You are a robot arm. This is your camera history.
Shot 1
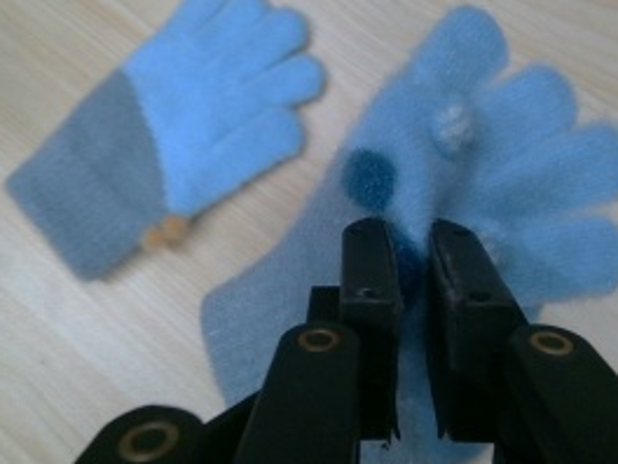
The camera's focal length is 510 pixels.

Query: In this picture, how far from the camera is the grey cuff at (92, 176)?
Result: 204 millimetres
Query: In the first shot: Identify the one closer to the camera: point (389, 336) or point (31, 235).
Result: Point (389, 336)
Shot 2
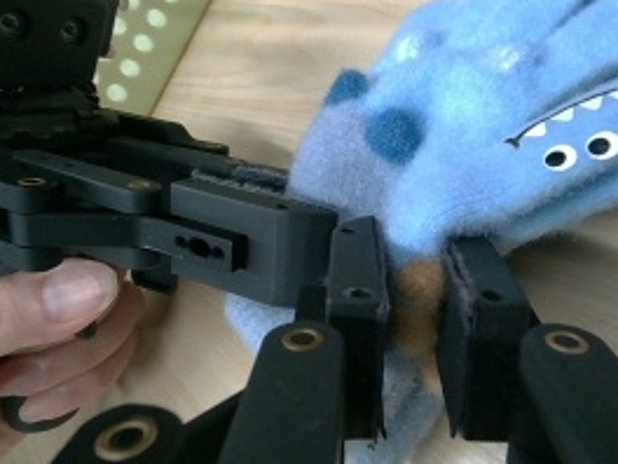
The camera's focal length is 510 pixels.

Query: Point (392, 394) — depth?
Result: 90 millimetres
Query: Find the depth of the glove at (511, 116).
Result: 89 millimetres
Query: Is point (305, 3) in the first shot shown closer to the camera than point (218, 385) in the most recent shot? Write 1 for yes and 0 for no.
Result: 0
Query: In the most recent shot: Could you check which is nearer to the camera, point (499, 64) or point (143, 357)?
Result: Point (499, 64)
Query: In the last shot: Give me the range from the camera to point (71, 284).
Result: 142 millimetres
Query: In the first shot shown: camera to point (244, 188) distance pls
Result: 213 millimetres
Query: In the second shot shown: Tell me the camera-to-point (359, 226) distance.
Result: 97 millimetres
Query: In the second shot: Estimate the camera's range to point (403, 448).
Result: 107 millimetres
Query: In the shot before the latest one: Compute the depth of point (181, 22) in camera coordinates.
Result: 222 millimetres
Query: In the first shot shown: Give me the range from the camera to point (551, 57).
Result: 205 millimetres
